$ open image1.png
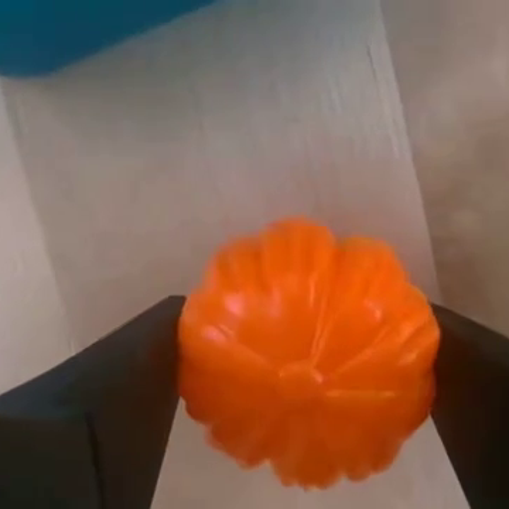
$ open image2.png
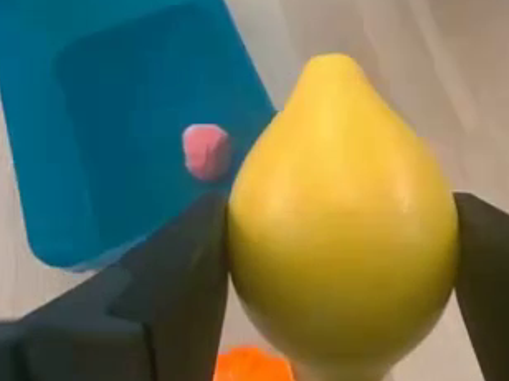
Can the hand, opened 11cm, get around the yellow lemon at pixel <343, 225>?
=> Yep.
